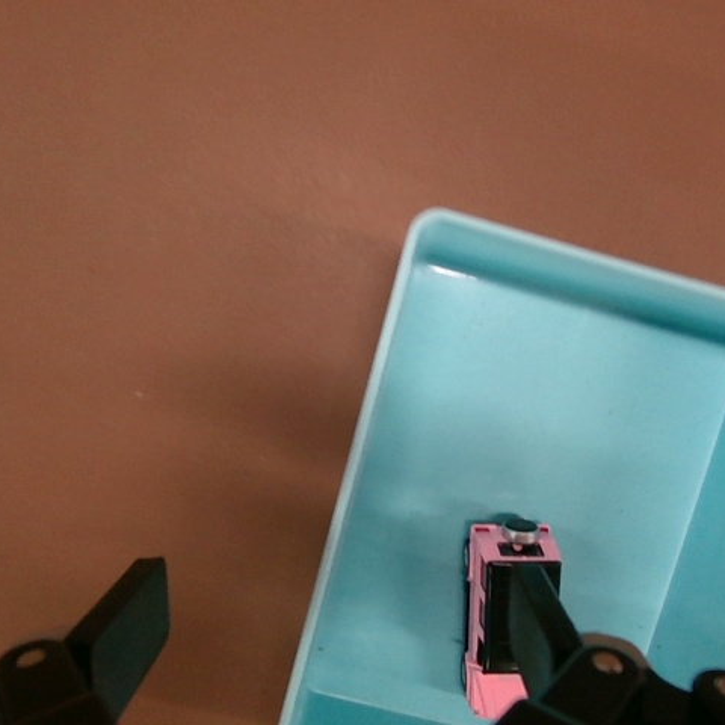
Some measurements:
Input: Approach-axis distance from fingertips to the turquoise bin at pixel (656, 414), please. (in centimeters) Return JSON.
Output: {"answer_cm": 21.1}
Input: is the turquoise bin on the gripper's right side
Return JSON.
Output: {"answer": true}
